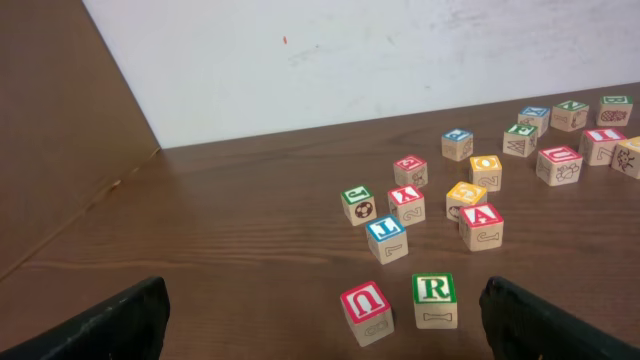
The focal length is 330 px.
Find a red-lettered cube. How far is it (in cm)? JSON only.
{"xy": [365, 305], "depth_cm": 24.2}
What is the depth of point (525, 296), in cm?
7.8
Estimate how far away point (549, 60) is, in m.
0.51
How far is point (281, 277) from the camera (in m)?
0.33
